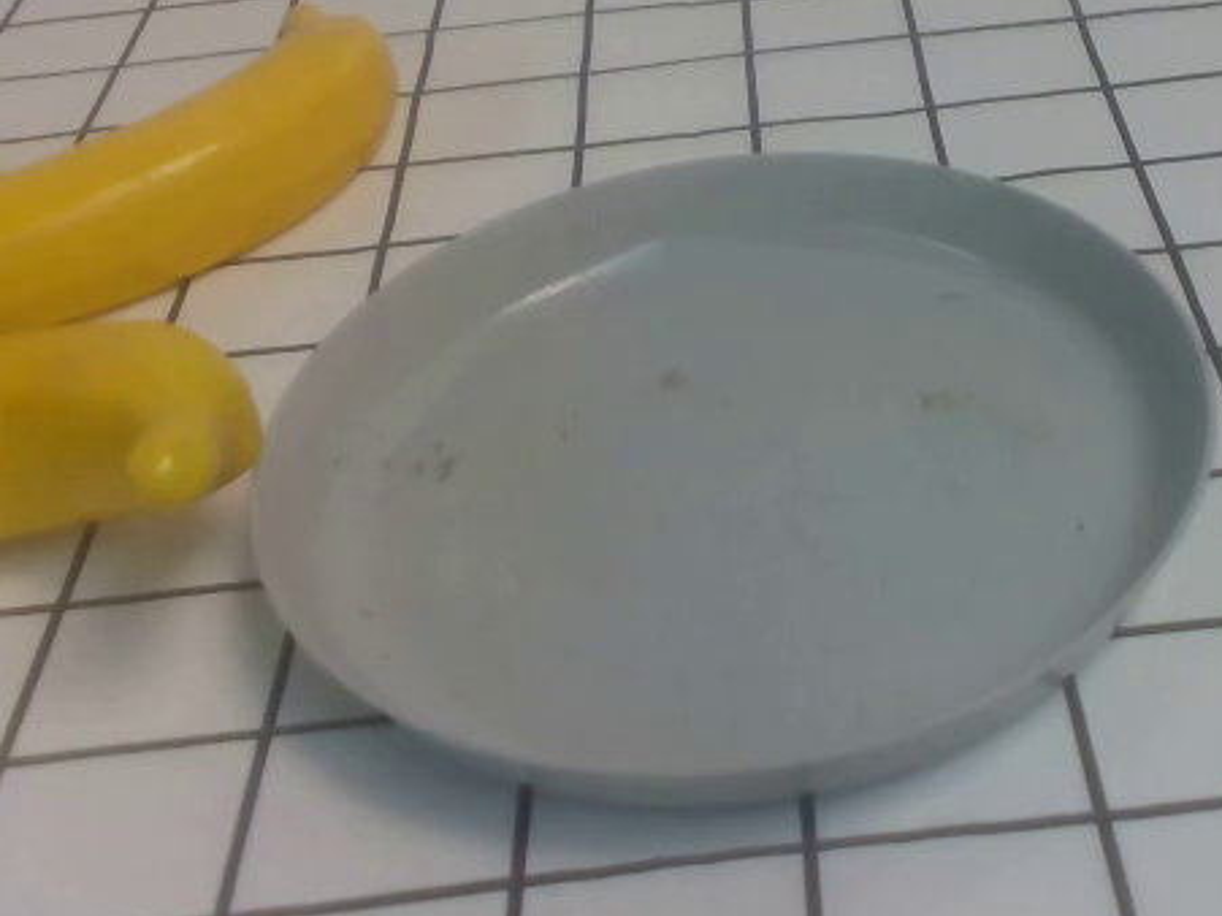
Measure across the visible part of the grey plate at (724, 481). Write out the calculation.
Physical size: about 18.2 cm
Edge pixels: (261, 558), (1210, 400)
Size in the image = sqrt((1210 - 261)^2 + (558 - 400)^2) = 962 px
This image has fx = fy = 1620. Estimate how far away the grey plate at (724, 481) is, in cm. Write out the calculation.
Distance = focal length * physical size / size in the image = 1620 * 18.2 / 962 = 30.6 cm
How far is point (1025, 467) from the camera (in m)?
0.33
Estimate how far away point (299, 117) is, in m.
0.41
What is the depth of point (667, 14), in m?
0.49
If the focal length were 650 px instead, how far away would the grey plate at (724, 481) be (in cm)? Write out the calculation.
Distance = focal length * physical size / size in the image = 650 * 18.2 / 962 = 12.3 cm
